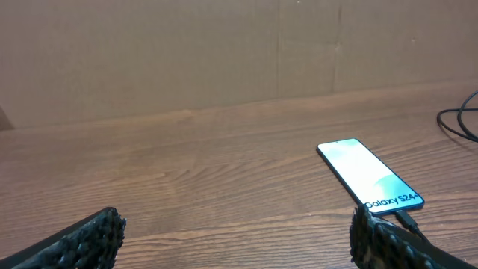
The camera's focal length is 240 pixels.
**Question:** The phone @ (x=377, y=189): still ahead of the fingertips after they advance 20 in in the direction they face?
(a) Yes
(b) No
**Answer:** b

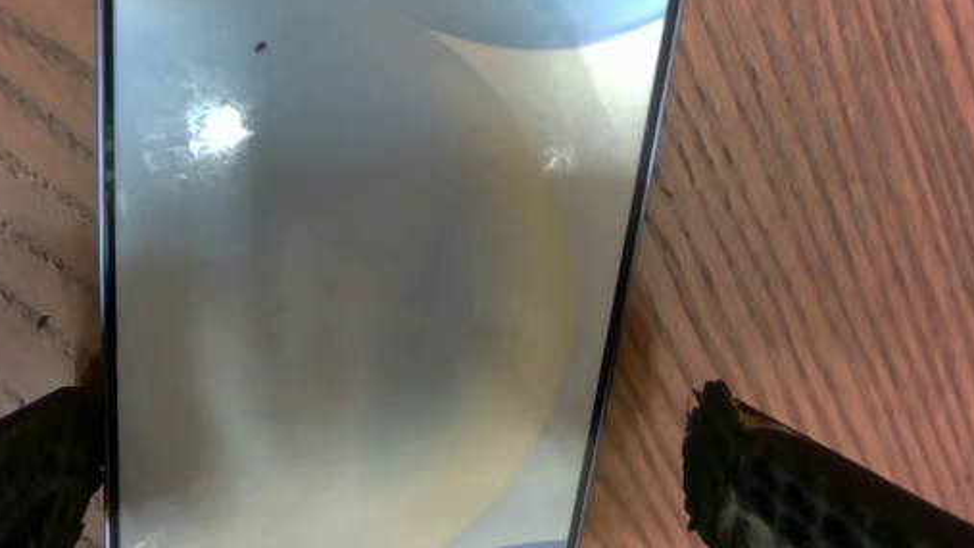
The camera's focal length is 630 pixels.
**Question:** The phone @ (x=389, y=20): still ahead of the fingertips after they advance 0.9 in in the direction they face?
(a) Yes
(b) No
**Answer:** b

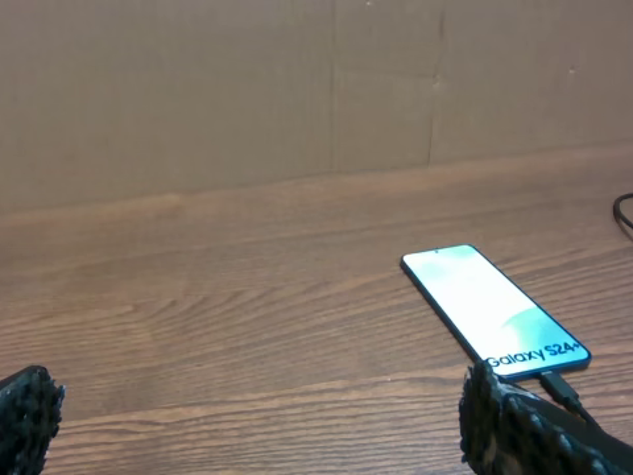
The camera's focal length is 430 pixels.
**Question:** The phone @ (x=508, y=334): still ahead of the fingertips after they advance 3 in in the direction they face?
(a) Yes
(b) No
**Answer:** a

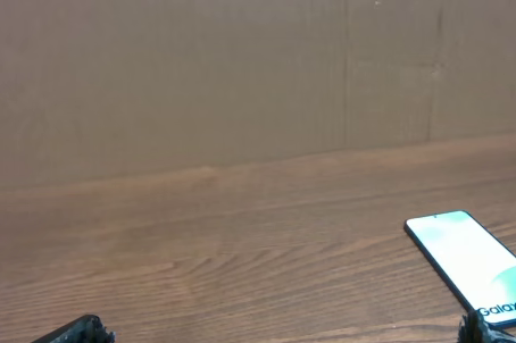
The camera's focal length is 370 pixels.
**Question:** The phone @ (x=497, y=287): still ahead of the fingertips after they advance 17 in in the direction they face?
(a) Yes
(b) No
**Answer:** b

